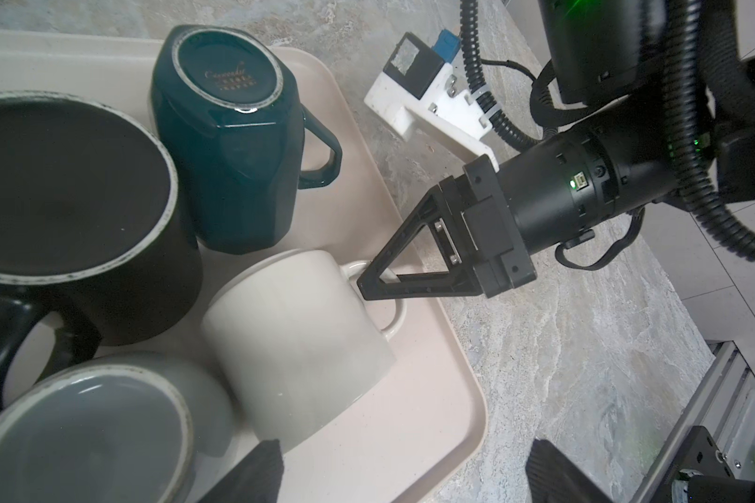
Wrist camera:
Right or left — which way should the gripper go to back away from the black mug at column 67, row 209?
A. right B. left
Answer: A.
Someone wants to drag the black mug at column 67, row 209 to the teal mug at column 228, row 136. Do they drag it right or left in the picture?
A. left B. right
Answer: B.
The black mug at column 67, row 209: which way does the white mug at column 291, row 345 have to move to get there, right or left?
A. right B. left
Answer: B.
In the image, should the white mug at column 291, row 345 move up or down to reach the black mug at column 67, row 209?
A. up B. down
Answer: A.
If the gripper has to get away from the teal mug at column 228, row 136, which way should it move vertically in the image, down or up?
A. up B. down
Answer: B.
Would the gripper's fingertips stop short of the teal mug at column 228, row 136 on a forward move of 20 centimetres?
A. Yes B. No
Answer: B.
